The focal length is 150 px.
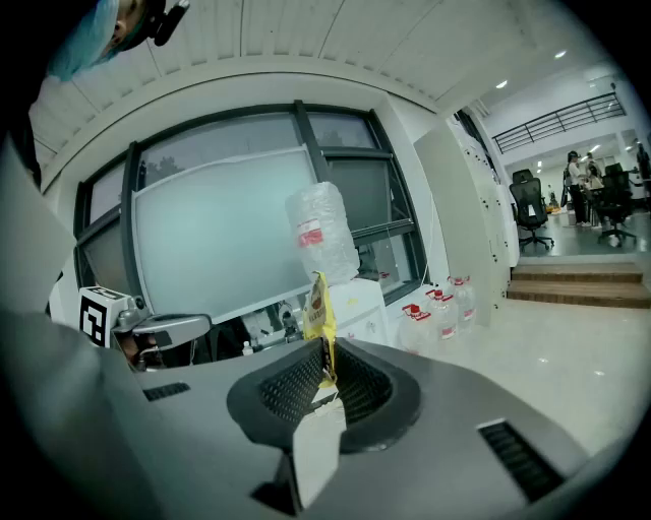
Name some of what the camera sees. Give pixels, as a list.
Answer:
- yellow sachet (317,311)

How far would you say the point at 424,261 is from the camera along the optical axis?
1.604 m

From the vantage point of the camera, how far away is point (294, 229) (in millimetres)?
686

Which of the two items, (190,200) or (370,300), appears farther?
(190,200)

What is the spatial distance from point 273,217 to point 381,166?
1392 mm

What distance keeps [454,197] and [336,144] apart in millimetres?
1301

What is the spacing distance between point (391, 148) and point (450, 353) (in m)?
2.178

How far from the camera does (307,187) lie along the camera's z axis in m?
0.634

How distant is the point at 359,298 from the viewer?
2.107ft

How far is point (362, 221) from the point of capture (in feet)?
4.926

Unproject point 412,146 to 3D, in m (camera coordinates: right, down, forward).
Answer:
(0.886, -1.200, 1.272)

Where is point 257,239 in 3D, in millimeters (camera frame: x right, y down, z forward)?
(-542, -168, 1121)

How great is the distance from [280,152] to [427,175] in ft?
4.697

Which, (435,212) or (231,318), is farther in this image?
(435,212)

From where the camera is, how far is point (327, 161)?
1.285m

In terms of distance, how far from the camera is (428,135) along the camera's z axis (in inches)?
41.92

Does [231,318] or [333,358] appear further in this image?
[231,318]

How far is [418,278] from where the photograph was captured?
1.745 meters
